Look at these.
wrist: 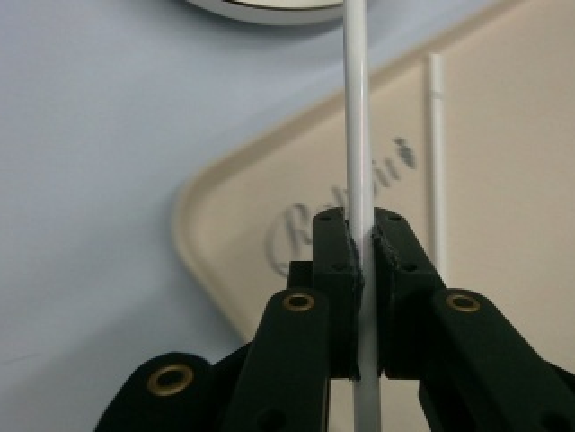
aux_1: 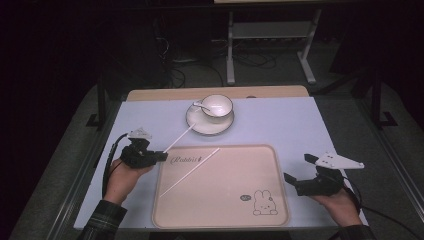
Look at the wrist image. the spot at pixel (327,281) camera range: 0.077 meters.
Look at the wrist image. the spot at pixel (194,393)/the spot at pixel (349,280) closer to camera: The spot at pixel (194,393).
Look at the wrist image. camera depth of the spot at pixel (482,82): 0.239 meters.
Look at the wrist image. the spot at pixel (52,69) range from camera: 0.213 meters.
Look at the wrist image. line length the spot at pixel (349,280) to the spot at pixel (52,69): 0.212 meters.
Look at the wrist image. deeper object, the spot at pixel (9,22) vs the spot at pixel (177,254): The spot at pixel (9,22).
